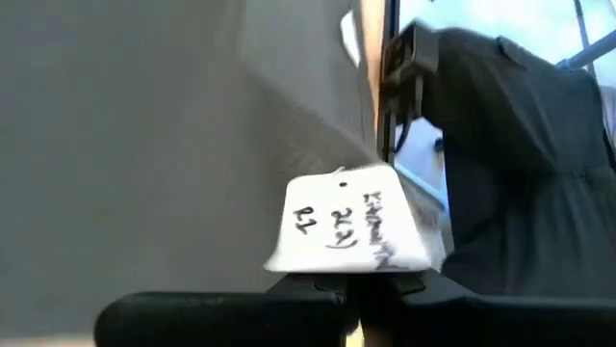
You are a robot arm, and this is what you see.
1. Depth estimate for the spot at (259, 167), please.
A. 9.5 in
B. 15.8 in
A
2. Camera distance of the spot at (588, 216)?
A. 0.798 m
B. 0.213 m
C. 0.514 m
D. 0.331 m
C
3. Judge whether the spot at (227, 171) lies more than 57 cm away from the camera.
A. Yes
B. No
B
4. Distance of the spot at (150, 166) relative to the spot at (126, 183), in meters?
0.018 m
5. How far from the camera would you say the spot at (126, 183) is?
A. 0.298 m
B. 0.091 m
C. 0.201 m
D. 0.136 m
C
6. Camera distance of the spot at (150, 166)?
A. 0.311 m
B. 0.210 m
B
